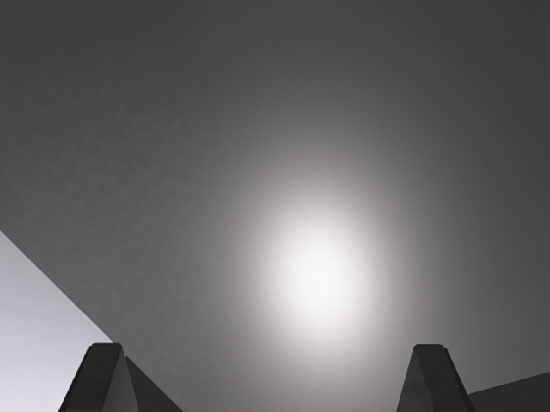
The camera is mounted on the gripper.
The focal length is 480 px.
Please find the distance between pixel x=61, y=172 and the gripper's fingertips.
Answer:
0.249m
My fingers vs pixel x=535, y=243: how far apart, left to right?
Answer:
right by 0.195m
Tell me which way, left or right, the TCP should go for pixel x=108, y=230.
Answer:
left
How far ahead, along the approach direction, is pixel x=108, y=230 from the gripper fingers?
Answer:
0.199m
